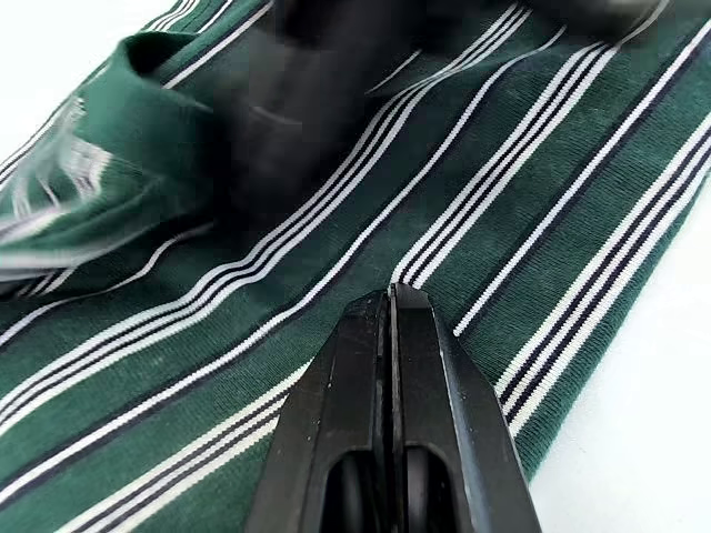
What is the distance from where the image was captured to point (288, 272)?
0.109 metres

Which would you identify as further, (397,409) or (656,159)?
(656,159)

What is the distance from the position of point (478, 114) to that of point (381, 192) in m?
0.039

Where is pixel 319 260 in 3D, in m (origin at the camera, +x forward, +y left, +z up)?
(0.110, 0.015, 0.009)

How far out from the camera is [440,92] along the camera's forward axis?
0.113m

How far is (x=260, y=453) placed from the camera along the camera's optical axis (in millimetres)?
79

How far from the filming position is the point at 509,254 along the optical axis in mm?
95

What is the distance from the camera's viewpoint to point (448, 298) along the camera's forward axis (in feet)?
0.306

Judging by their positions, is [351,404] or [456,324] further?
[456,324]

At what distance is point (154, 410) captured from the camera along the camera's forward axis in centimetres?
8.8

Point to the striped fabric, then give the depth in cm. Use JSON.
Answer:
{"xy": [533, 167], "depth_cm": 10.2}

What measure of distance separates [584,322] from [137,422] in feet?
0.384

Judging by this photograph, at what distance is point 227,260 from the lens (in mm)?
112

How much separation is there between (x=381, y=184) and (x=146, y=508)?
0.355 ft

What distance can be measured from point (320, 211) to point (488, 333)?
67 mm

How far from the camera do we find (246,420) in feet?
0.276

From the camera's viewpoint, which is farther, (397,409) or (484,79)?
(484,79)

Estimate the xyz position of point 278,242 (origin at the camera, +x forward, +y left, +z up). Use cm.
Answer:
(11.4, 2.9, 1.5)
